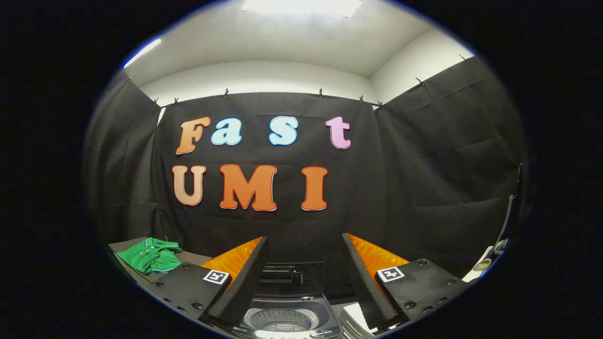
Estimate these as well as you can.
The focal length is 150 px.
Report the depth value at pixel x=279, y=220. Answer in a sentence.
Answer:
The estimated depth of pixel x=279, y=220 from the camera is 91 centimeters.
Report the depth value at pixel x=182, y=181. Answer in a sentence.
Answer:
The estimated depth of pixel x=182, y=181 from the camera is 87 centimeters.
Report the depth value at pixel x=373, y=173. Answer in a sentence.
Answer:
The estimated depth of pixel x=373, y=173 from the camera is 107 centimeters.
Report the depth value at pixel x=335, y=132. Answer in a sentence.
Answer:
The estimated depth of pixel x=335, y=132 from the camera is 110 centimeters.
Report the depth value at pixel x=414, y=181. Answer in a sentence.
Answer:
The estimated depth of pixel x=414, y=181 from the camera is 86 centimeters.
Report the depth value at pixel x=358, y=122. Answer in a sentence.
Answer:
The estimated depth of pixel x=358, y=122 from the camera is 117 centimeters.
